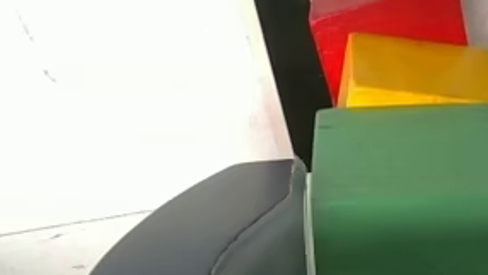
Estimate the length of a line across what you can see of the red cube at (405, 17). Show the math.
Physical size: about 3.9 cm
Endpoints: (316, 44), (460, 2)
Size in the image = sqrt((460 - 316)^2 + (44 - 2)^2) = 150 px
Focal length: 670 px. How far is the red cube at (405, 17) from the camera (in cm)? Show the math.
Depth = focal length * physical size / size in the image = 670 * 3.9 / 150 = 17.4 cm
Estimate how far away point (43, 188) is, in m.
0.261
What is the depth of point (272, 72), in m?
0.230
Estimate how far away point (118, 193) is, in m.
0.261
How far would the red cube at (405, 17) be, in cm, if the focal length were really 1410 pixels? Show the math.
Depth = focal length * physical size / size in the image = 1410 * 3.9 / 150 = 36.7 cm
